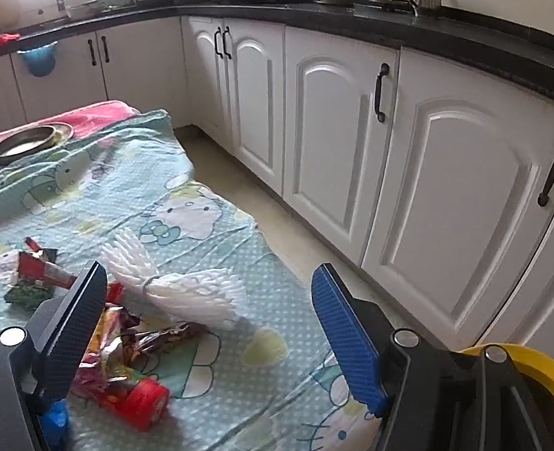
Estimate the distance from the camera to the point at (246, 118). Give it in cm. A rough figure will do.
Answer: 123 centimetres
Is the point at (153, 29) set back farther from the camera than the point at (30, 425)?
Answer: yes
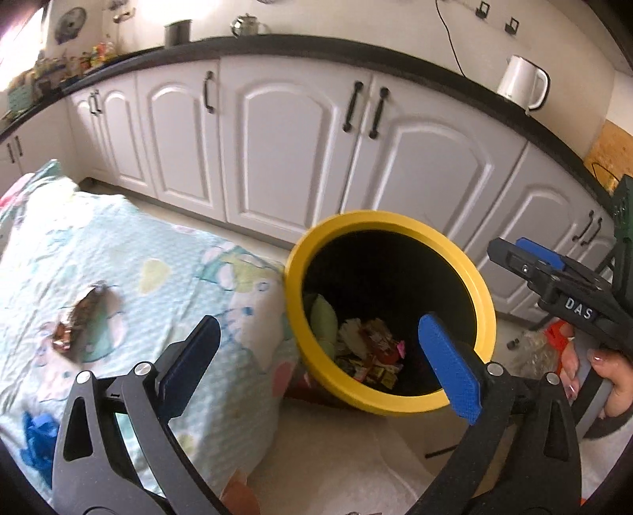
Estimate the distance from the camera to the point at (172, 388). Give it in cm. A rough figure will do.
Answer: 6 centimetres
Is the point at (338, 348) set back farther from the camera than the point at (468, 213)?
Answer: no
